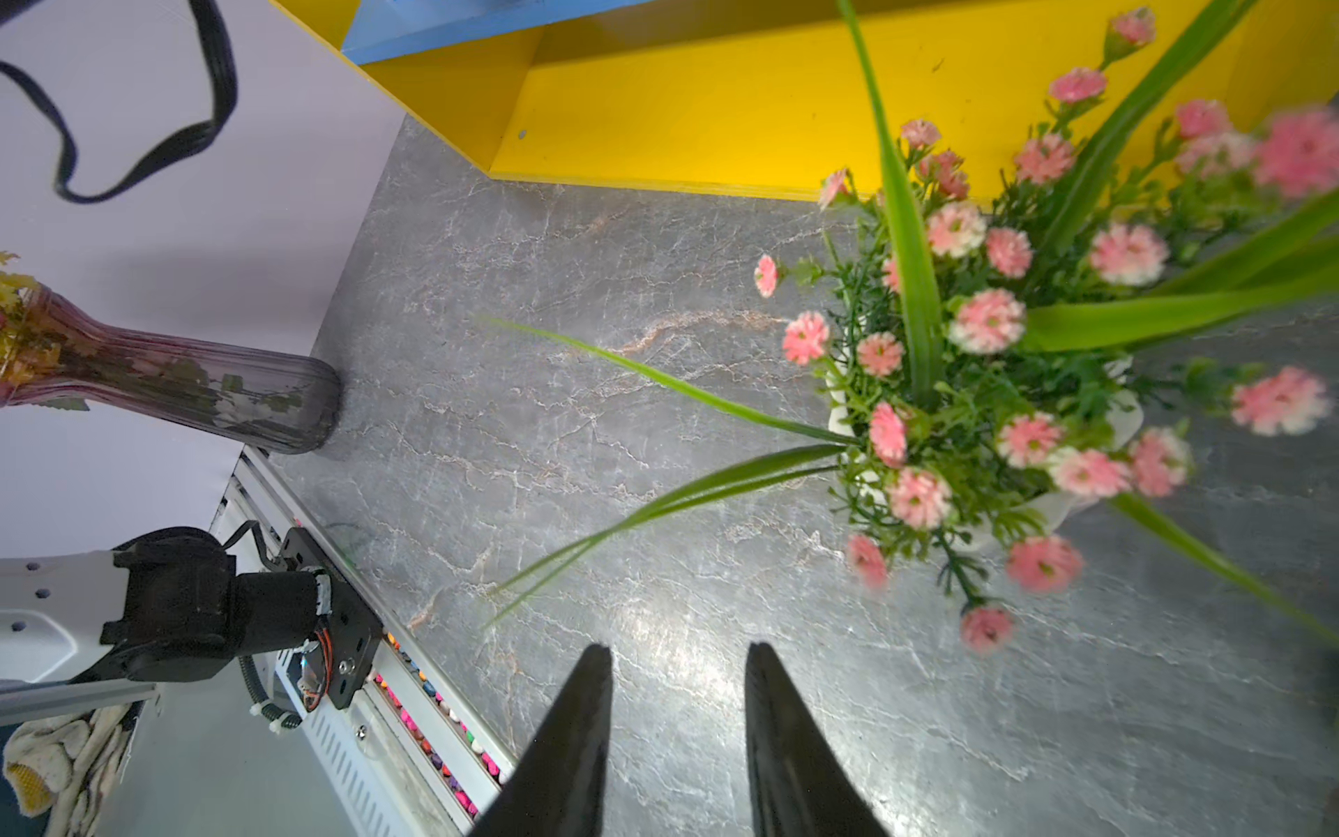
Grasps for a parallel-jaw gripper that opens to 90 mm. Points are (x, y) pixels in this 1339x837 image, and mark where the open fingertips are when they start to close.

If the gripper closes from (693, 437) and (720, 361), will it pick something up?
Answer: Yes

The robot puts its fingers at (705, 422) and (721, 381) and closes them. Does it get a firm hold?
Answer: Yes

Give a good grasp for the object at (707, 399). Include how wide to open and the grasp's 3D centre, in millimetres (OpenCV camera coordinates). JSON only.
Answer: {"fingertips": [[704, 425], [722, 378]], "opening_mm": 28, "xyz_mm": [24, -3, 283]}

